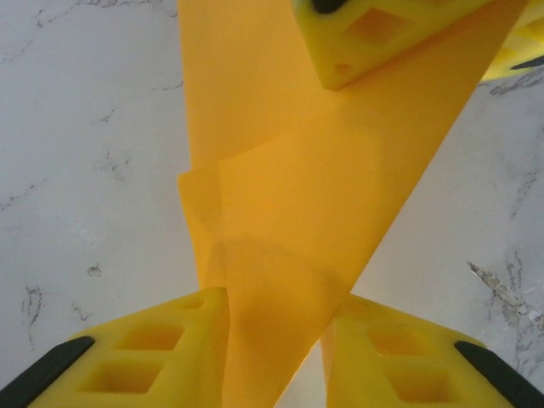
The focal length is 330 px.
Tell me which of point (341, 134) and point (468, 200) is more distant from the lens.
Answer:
Point (468, 200)
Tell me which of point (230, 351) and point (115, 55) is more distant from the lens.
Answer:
Point (115, 55)
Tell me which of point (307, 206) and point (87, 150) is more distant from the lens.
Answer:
Point (87, 150)
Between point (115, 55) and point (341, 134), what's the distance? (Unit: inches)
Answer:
Approx. 3.8 inches
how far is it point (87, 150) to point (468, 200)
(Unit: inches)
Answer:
Approx. 5.3 inches
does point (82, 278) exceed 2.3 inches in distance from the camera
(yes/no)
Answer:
Yes
